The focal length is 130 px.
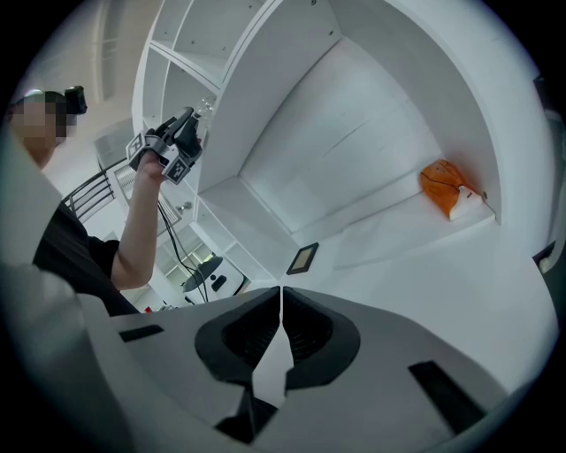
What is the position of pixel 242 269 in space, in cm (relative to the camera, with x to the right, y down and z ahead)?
(-23.9, 26.6, 74.2)

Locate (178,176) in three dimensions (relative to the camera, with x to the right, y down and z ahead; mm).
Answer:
(-243, -110, 252)

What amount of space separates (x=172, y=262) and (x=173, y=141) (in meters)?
6.111

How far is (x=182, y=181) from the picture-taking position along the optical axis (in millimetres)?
711

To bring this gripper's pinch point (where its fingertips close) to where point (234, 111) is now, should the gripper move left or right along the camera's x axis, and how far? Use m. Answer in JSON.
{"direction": "left", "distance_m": 0.115}

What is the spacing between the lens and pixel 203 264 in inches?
46.70

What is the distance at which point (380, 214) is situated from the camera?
381 mm

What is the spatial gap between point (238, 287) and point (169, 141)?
126.7 cm

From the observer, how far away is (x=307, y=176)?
1.595 feet

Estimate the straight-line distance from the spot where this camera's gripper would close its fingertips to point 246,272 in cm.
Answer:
71.3

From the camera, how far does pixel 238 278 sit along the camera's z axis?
1.243 m

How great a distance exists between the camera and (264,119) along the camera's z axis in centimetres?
38.9

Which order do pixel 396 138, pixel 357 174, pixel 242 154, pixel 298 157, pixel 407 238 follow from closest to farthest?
1. pixel 407 238
2. pixel 396 138
3. pixel 357 174
4. pixel 298 157
5. pixel 242 154

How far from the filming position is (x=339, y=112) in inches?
12.17

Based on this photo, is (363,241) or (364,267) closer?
(364,267)

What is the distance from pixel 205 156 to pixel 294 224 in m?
0.473

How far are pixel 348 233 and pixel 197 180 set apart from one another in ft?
1.874

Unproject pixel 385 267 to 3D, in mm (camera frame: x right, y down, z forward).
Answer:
(224, 97, 246)

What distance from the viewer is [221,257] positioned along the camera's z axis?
1278mm

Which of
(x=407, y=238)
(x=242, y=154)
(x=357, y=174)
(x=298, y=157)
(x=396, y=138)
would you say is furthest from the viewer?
(x=242, y=154)

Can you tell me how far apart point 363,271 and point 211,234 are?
0.749 m

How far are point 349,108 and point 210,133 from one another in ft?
1.266

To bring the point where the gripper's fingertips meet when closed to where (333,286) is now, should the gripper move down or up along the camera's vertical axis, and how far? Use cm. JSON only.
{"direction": "down", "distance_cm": 11.0}

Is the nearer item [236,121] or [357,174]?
[236,121]

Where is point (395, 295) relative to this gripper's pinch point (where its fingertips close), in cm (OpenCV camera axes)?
(21.2, 7.7, 7.8)

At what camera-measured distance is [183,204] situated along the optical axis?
67.8 cm

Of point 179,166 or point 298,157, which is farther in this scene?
point 298,157
